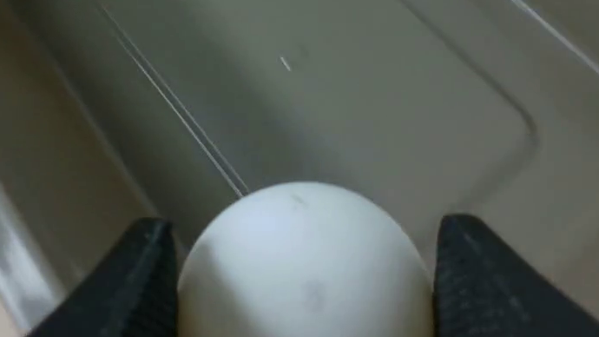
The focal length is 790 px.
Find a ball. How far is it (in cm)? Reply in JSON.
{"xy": [306, 281], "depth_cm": 10.4}
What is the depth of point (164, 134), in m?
0.31
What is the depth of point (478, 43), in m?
0.30
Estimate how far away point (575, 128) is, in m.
0.28
